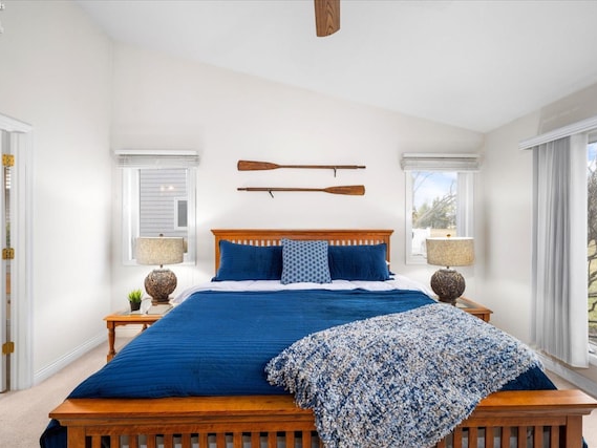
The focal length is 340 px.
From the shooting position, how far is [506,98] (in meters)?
3.07

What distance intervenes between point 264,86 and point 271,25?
104 cm

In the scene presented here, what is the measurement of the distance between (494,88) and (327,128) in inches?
65.5

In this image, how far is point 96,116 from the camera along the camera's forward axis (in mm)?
3580

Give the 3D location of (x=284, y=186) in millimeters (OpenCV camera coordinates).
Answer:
(-155, -429, 3919)

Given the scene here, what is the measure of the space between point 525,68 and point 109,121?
401 centimetres

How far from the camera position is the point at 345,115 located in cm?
393

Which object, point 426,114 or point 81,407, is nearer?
point 81,407

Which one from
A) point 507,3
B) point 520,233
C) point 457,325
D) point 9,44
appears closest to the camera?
point 457,325

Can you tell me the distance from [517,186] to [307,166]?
2133 millimetres

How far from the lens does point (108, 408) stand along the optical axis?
1.32m

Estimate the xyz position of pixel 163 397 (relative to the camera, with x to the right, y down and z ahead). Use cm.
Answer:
(-55, 70, 139)

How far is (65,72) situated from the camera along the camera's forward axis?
311 centimetres

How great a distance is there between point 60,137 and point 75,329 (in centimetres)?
178

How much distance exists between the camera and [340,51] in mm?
3004

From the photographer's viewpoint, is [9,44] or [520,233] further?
[520,233]

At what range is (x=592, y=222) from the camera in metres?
2.67

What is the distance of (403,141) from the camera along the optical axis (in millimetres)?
3942

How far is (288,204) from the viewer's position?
3.92 m

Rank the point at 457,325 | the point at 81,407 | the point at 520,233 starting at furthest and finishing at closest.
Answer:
the point at 520,233, the point at 457,325, the point at 81,407

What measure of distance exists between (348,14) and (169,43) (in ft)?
6.86

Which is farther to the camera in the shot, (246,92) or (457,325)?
(246,92)

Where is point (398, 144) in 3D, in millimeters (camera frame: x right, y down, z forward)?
(1143, -914, 3946)
